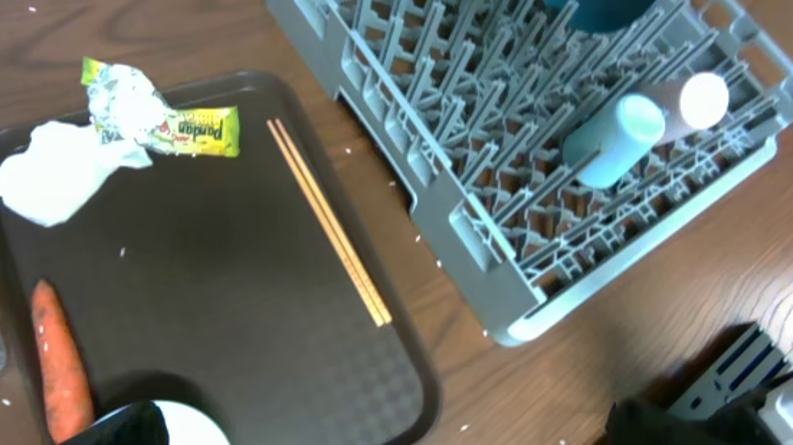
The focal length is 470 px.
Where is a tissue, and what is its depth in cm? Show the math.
Location: (51, 177)
Opposite edges: (34, 130), (83, 203)
Span in the image = √((83 − 34)² + (203 − 130)²) = 88 px
Physical span ≈ 7.4 cm
Depth = focal length × physical span / span in the image = 470 × 7.4 / 88 = 39.5 cm
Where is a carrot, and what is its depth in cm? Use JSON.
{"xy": [66, 395], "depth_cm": 34.2}
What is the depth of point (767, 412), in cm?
34.6
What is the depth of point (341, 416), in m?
0.404
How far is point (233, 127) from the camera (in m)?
0.470
